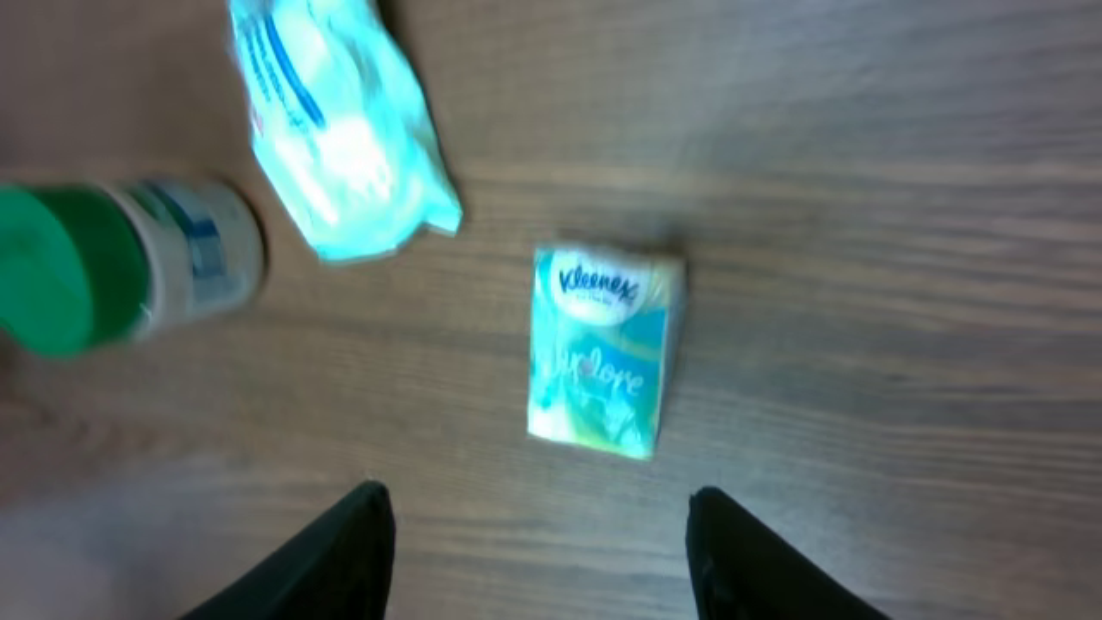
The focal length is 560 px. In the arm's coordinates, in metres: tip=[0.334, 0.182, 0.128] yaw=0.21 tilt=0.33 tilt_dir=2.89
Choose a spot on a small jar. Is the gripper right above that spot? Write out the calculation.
Small jar: at (131, 257)
Spot straight below the gripper: (629, 346)
Gap right in the picture ≈ -0.189 m
Gap up in the picture ≈ 0.018 m
Picture right, in the arm's axes = (cos(yaw), sin(yaw)) = (cos(0.21), sin(0.21)) = (0.978, 0.208)
Picture up, in the arm's axes = (-sin(yaw), cos(yaw)) = (-0.208, 0.978)
Move = gap right * picture right + gap up * picture up = -0.189 * (0.978, 0.208) + 0.018 * (-0.208, 0.978) = (-0.189, -0.022) m
Goal = tip + move = (0.334, 0.182) + (-0.189, -0.022) = (0.145, 0.160) m
Length of the move = sqrt((-0.189)^2 + (-0.022)^2) = 0.190 m
Lined up (within 0.02 m)? 0.190 >= 0.02, so no
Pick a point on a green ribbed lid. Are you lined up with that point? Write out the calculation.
Green ribbed lid: at (74, 266)
Spot straight below the gripper: (629, 346)
Gap right in the picture ≈ -0.197 m
Gap up in the picture ≈ 0.017 m
Picture right, in the arm's axes = (cos(yaw), sin(yaw)) = (cos(0.21), sin(0.21)) = (0.978, 0.208)
Picture up, in the arm's axes = (-sin(yaw), cos(yaw)) = (-0.208, 0.978)
Move = gap right * picture right + gap up * picture up = -0.197 * (0.978, 0.208) + 0.017 * (-0.208, 0.978) = (-0.196, -0.024) m
Goal = tip + move = (0.334, 0.182) + (-0.196, -0.024) = (0.138, 0.158) m
Length of the move = sqrt((-0.196)^2 + (-0.024)^2) = 0.197 m
Lined up (within 0.02 m)? 0.197 >= 0.02, so no
